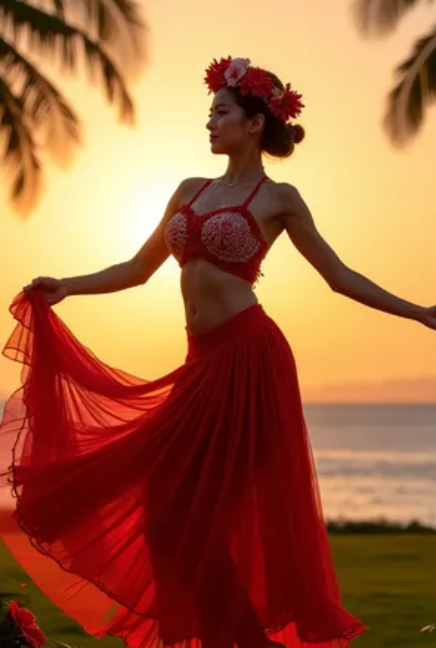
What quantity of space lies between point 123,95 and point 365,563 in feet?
14.3

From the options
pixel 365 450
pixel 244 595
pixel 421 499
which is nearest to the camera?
pixel 244 595

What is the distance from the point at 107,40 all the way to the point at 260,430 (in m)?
9.89

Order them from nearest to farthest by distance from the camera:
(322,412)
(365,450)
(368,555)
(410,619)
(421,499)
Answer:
(410,619) → (368,555) → (421,499) → (365,450) → (322,412)

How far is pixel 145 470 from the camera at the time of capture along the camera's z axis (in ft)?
15.3

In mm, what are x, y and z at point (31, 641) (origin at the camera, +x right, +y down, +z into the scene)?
(-630, 1074, 5736)

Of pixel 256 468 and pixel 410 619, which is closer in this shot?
pixel 256 468

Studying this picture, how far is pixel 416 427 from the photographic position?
60.0 m

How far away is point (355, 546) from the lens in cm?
1493

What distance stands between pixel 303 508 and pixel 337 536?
14117 millimetres

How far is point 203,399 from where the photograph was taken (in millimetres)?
4645

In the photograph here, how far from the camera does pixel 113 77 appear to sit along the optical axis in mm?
14068

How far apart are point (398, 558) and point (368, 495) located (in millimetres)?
24926

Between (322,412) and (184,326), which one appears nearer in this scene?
(184,326)

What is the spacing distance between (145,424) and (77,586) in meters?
0.52

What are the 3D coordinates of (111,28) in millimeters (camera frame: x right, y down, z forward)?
(-890, -2471, 14084)

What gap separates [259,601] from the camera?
4619mm

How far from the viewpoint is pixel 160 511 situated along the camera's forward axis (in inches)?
181

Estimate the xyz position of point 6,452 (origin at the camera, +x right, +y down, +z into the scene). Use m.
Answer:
(-0.61, 0.37, 4.85)

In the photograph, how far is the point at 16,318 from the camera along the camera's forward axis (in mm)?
5002

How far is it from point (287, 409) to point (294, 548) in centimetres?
38

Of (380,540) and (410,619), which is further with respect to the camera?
(380,540)

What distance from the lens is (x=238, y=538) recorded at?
455cm
